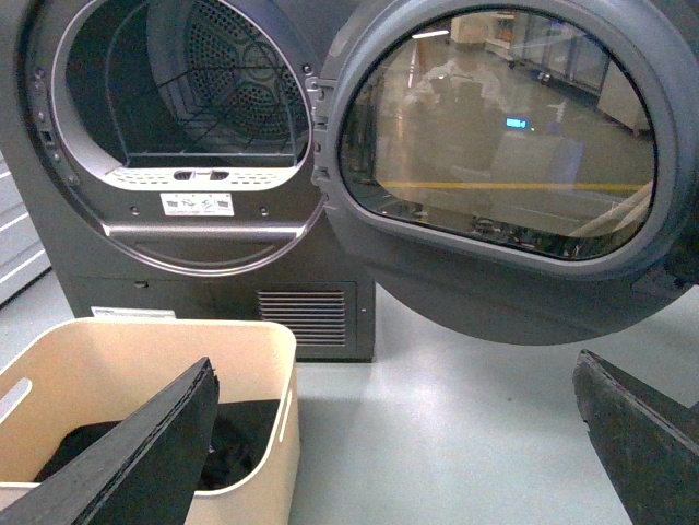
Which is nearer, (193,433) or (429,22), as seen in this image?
(193,433)

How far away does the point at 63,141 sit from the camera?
25.74 inches

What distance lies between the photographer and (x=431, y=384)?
2.679 feet

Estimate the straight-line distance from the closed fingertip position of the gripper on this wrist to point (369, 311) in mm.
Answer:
702

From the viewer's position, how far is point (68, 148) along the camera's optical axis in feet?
2.16

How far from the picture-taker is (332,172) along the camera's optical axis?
1.747 ft

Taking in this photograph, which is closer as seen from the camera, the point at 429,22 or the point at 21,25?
the point at 429,22

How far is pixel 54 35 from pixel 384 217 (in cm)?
50.5

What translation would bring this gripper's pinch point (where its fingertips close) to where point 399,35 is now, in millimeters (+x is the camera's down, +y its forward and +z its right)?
(-248, 319, 40)

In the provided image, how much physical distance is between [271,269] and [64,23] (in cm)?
44.6

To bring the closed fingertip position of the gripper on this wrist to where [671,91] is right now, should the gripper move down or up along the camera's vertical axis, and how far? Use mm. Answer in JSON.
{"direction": "up", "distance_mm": 160}

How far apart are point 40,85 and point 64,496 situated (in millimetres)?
738

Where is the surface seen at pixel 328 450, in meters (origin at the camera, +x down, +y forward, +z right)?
(0.296, 0.704, -0.035)

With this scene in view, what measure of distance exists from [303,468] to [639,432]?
674 millimetres

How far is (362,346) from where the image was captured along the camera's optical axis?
84.6 cm

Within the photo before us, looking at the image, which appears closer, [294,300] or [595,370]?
[595,370]

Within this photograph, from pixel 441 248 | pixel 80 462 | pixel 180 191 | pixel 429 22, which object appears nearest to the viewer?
pixel 80 462

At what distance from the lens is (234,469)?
0.58 metres

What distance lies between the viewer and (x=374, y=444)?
711mm

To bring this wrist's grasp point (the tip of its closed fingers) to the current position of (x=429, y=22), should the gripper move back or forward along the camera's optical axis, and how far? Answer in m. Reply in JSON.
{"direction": "forward", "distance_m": 0.311}

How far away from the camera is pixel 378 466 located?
676 mm

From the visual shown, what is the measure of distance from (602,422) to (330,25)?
56.2 centimetres

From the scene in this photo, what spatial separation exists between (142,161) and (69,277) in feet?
0.83

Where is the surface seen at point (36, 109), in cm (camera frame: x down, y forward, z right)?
(-23.1, 63.1, -45.9)

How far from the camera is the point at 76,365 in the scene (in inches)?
24.47

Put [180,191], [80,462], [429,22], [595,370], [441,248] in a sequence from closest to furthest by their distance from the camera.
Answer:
1. [80,462]
2. [595,370]
3. [429,22]
4. [441,248]
5. [180,191]

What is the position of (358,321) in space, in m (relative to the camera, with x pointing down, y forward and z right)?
(0.099, 0.812, 0.016)
